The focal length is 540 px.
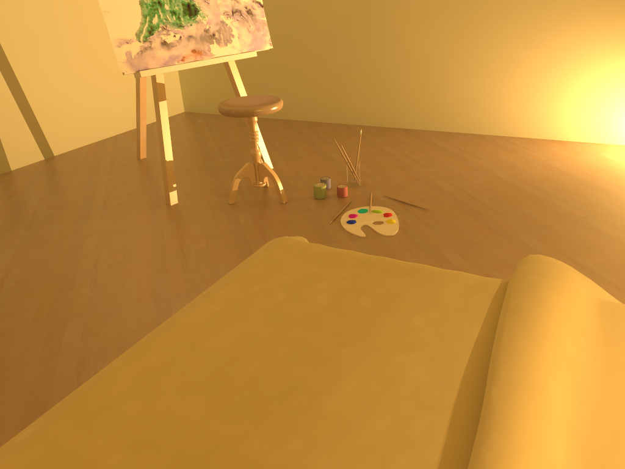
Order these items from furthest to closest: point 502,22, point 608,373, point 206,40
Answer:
point 502,22
point 206,40
point 608,373

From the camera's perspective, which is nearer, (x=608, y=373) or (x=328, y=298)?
(x=608, y=373)

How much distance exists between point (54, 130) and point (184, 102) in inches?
57.2

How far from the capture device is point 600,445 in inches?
34.5

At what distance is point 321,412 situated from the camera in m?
0.97

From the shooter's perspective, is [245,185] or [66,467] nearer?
[66,467]

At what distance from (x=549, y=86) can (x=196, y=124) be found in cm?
289

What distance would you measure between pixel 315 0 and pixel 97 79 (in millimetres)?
1874

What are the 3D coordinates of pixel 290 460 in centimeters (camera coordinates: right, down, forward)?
(-4, 37, 88)

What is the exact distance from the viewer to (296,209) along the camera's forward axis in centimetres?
293

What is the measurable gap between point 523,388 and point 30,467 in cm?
83

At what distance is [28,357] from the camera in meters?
1.88

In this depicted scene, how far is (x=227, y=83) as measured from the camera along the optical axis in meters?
4.96

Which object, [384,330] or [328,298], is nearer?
[384,330]

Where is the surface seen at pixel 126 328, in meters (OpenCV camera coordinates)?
(-0.69, 0.35, 2.00)

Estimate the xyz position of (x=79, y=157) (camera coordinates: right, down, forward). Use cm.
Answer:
(-176, -58, 408)

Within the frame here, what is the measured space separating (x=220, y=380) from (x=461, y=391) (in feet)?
1.52

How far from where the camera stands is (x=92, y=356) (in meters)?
1.86

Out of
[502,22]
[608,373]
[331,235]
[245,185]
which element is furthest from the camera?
[502,22]

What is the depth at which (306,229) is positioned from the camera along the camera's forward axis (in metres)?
2.69

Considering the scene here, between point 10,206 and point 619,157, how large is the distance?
375 centimetres

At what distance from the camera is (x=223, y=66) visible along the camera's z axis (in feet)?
16.1

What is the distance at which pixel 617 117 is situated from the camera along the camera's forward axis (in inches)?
140
